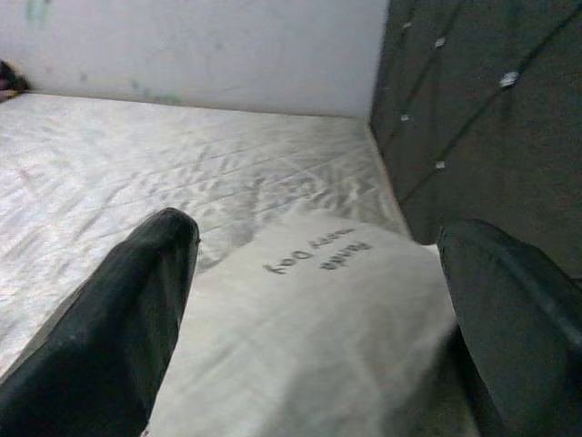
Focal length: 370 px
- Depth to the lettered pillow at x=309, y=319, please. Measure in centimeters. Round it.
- approx. 37cm
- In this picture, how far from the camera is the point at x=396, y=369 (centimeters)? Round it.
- approx. 36cm
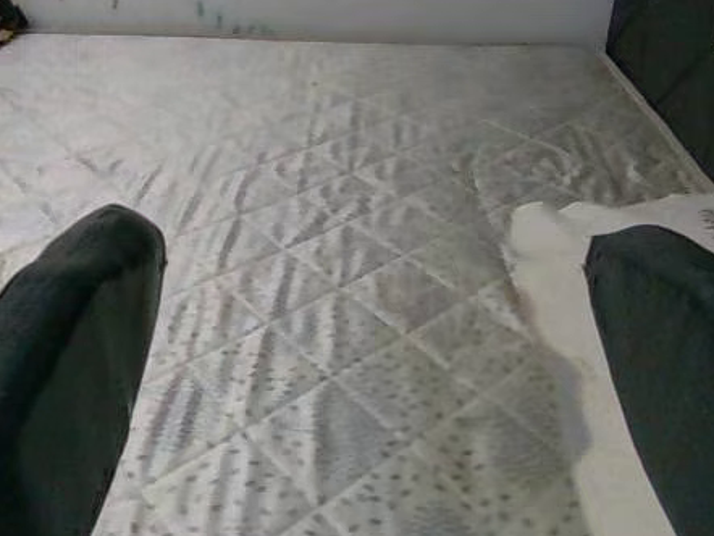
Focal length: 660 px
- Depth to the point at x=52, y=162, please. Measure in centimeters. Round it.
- approx. 92cm
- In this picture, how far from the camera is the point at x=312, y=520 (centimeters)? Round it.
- approx. 52cm
